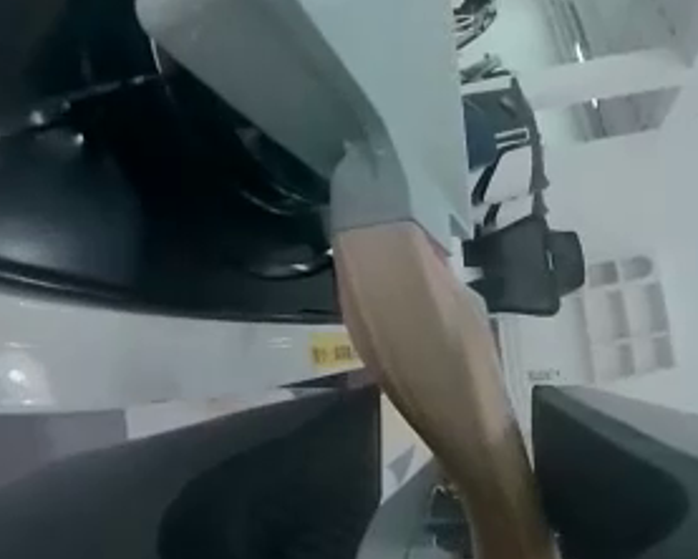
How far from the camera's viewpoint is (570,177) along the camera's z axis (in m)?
2.805

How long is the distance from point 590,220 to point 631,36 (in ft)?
7.985

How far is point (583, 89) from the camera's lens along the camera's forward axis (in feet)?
6.957

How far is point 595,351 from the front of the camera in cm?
257.1

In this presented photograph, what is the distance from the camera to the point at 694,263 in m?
2.305

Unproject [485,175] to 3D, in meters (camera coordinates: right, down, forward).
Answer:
(0.759, -0.587, 1.999)

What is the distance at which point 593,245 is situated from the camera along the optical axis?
2661mm

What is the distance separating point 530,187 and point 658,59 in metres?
1.515

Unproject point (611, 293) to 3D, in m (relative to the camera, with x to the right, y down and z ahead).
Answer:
(2.005, 0.192, 2.527)

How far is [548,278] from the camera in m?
1.672

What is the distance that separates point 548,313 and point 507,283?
0.880 ft

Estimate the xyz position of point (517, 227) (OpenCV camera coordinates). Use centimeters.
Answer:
(85.9, -24.8, 180.9)

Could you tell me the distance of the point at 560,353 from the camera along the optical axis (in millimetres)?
2689

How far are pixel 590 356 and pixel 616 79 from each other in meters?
2.170

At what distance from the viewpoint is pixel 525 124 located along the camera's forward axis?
1870 mm

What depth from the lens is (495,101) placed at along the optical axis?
1.910m
